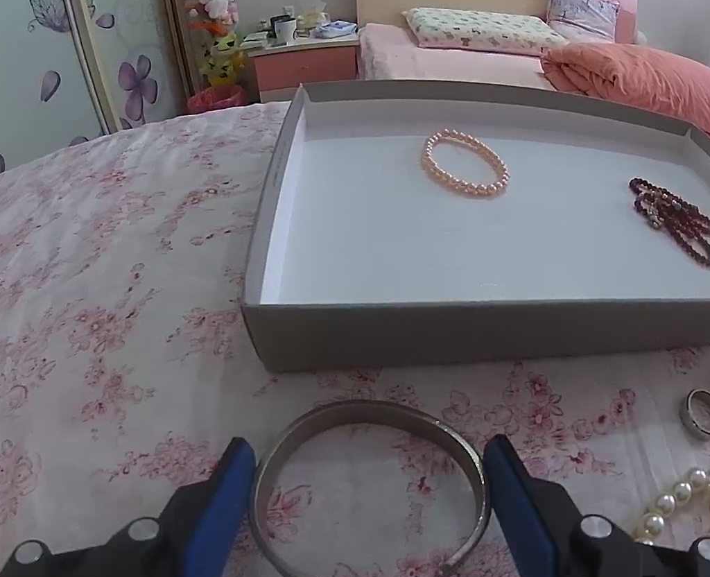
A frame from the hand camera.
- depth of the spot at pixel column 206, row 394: 144 mm
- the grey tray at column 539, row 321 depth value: 127 mm
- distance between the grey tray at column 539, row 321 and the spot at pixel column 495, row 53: 1676 mm
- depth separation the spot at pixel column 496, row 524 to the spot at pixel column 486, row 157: 140 mm
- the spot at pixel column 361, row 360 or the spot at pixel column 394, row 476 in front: The spot at pixel column 394, row 476
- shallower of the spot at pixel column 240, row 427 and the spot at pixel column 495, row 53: The spot at pixel column 240, row 427
